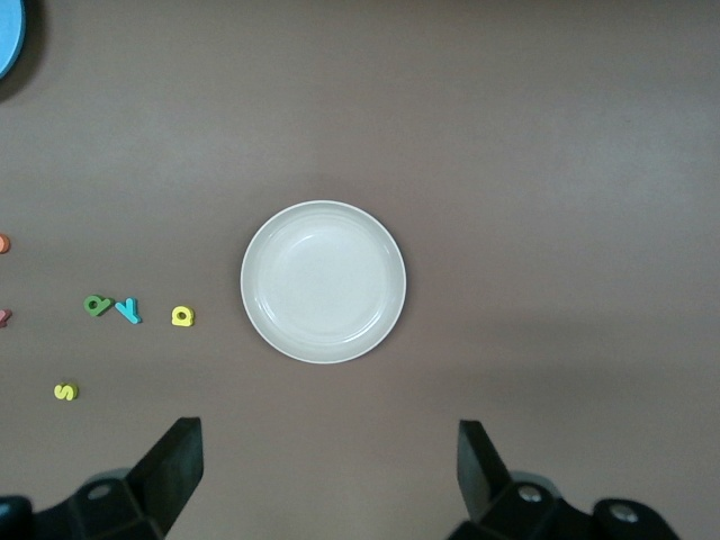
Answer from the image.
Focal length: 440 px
Would it be wrong to say the gripper is to the right of the yellow round letter in the wrist camera image?
Answer: No.
Suppose the image were accidentally flipped top-to-bottom. On which side of centre would the yellow round letter then be, left or right?
Answer: Left.
